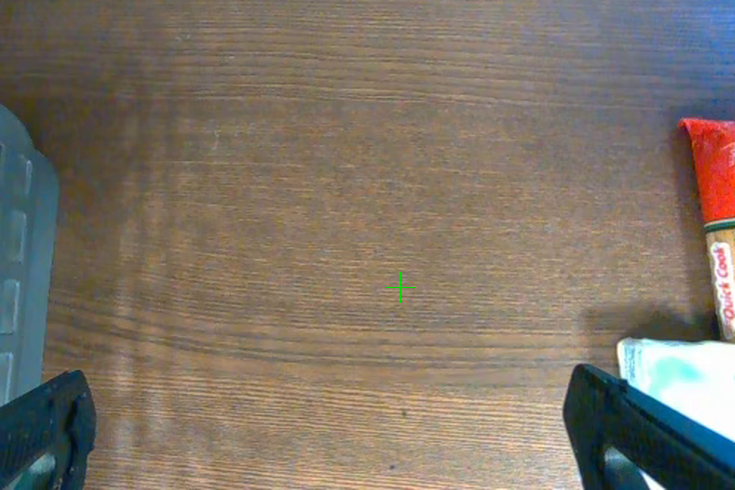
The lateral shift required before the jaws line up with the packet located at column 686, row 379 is 7.0 inches to the right.
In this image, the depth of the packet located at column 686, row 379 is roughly 9.3 inches.
